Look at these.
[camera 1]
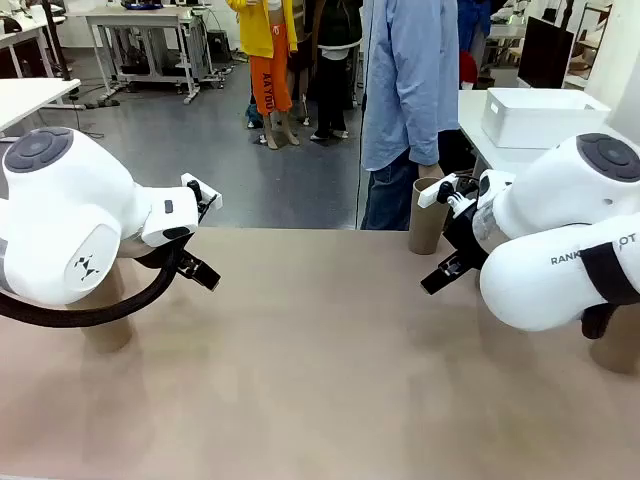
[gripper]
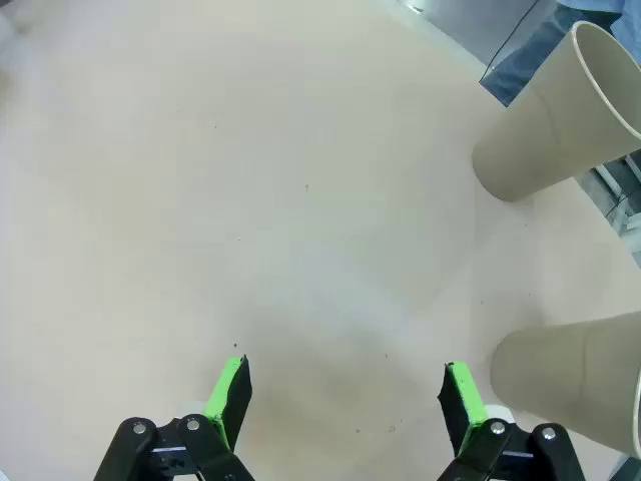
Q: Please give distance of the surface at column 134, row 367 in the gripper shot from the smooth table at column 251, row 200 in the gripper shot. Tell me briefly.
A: approx 15.3 cm
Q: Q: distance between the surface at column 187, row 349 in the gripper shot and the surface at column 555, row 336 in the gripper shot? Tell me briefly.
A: The distance is about 25.9 cm.
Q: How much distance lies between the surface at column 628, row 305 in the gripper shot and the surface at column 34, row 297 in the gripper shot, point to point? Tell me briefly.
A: Just about 58.1 cm.
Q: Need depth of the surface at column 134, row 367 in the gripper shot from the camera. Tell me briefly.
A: Depth: 23.2 cm.
